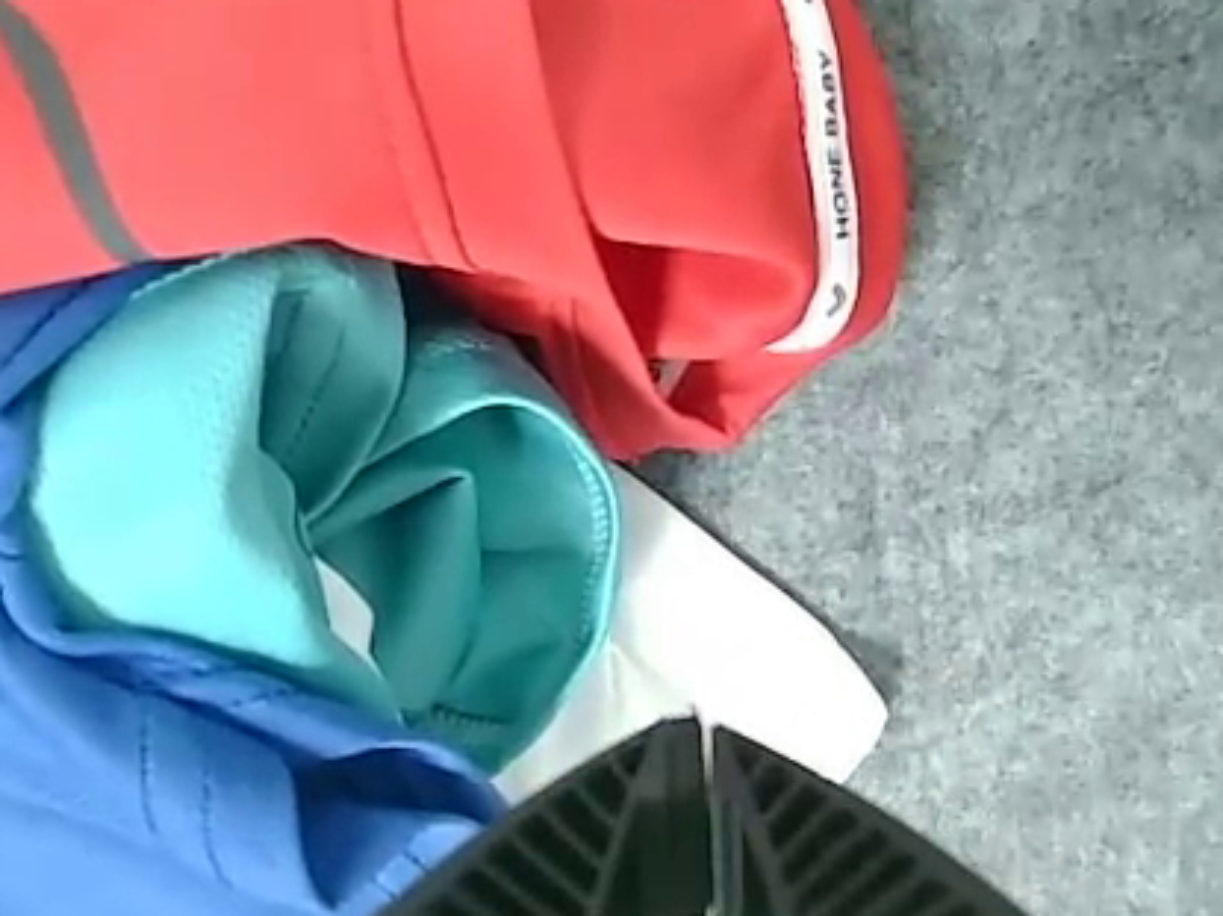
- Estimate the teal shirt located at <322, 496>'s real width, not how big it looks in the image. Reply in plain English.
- Somewhere near 86 millimeters.
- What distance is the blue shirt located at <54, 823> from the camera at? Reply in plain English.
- Looks like 167 millimeters.
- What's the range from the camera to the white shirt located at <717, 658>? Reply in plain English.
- Its depth is about 255 millimeters.
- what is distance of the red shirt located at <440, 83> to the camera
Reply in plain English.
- The red shirt located at <440, 83> sits about 157 millimeters away.
